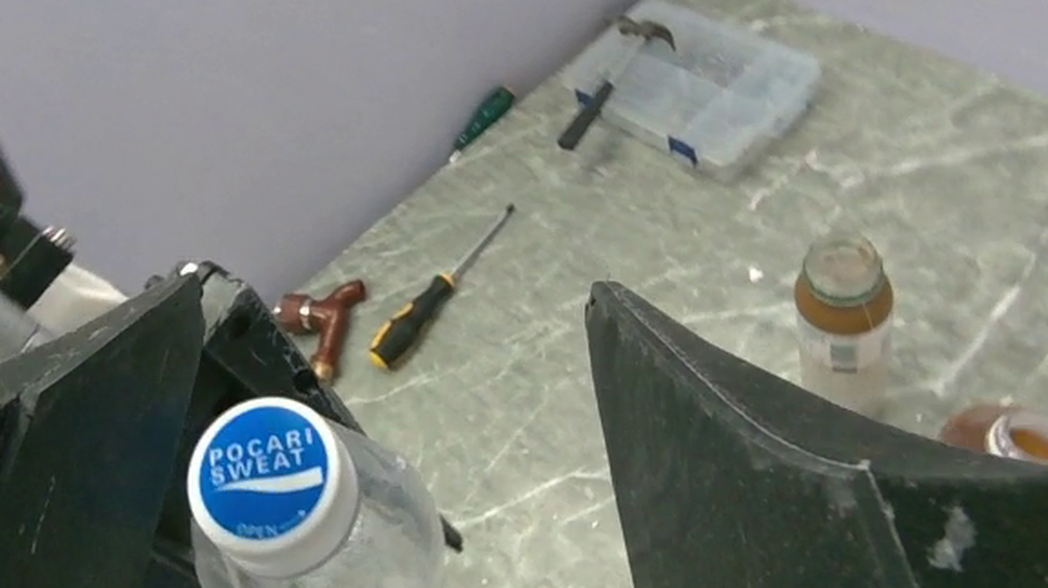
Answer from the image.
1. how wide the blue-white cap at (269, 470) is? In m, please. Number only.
0.033
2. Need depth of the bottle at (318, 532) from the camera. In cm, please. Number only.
14.4
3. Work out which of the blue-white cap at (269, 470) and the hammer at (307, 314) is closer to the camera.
blue-white cap
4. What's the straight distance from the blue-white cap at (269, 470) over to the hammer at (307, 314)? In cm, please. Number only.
61.9
